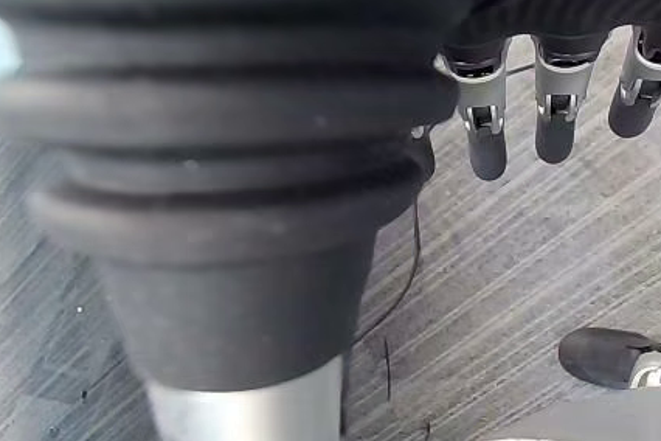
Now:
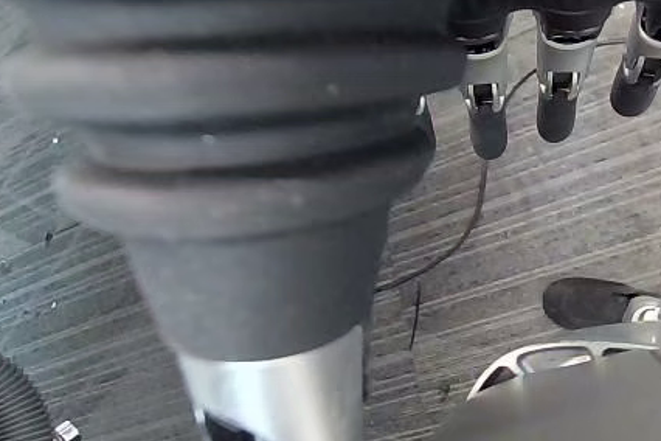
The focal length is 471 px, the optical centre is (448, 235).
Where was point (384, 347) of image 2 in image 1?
[369, 403]
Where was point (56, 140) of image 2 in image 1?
[81, 308]
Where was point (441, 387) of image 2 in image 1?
[423, 426]
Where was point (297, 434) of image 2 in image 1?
moved
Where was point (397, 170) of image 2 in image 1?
on the gripper
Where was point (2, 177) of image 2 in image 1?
[42, 355]
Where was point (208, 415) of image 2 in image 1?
on the gripper
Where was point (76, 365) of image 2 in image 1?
out of view
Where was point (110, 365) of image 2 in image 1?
out of view
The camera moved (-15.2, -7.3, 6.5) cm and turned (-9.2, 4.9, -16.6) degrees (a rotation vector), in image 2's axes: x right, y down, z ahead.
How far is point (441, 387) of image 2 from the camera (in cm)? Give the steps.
Same point in image 1: (423, 426)
Lens distortion: small
With the camera's turn undone = (423, 426) rotated by (9.2, -4.9, 16.6) degrees = (344, 325)
Shift in x = 344 - 441 = -97 px
Pixels from centre = 344 - 448 = -104 px
Depth = (focal length · move right - pixels from centre · move ahead) / shift = (471 · (-15.2) - (-104) · 6.5) / (-97) = (-7159.2 - (-676)) / (-97) = -6483.2 / (-97) = 66.8 cm
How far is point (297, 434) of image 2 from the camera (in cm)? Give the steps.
Same point in image 1: it moved, so can't triangulate
Depth ≈ 6.7 cm
